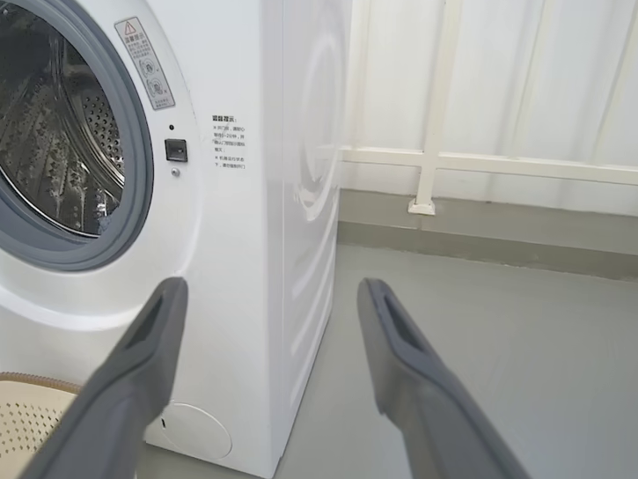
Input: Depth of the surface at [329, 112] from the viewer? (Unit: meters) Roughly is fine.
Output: 0.53 meters
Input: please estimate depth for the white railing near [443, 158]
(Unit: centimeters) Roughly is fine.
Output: 112 centimeters
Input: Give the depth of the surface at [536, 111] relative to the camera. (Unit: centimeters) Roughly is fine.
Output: 108 centimeters
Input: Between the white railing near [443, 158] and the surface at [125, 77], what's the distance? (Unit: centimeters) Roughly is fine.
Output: 90 centimeters
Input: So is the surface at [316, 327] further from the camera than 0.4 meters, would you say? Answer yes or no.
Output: Yes
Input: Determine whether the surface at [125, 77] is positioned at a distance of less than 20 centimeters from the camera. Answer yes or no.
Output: No
